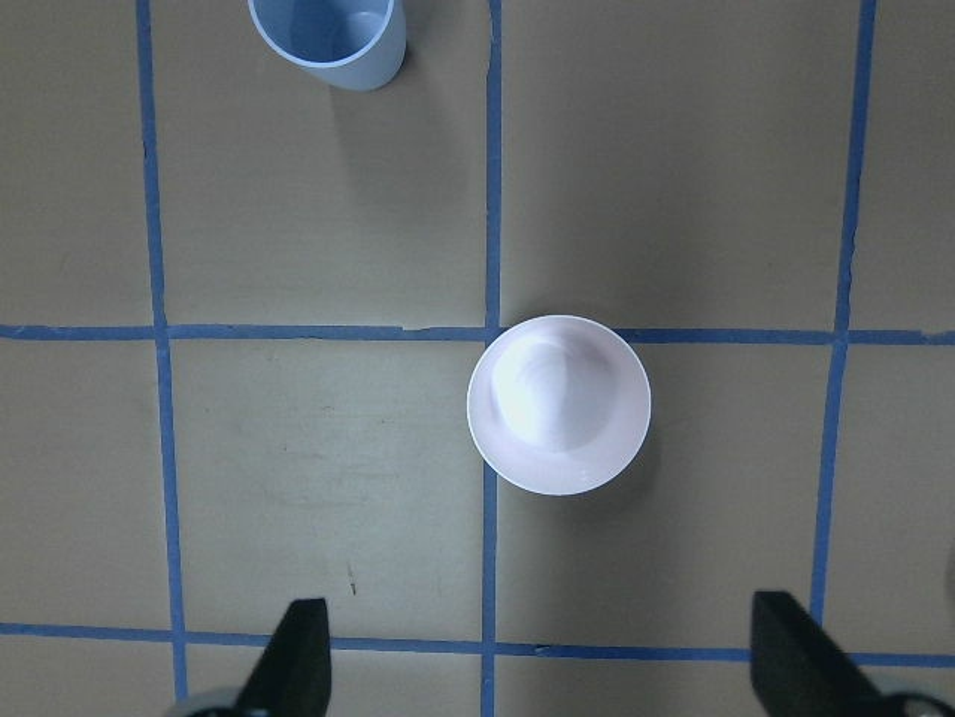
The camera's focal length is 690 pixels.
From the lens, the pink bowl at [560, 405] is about 48.9 centimetres away.
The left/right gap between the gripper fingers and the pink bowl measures 4.1 centimetres right.
